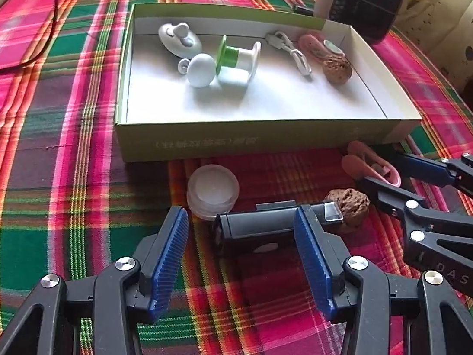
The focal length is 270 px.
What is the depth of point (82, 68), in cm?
19.1
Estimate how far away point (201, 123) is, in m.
0.135
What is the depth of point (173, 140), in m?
0.142
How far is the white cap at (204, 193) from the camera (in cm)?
14.2
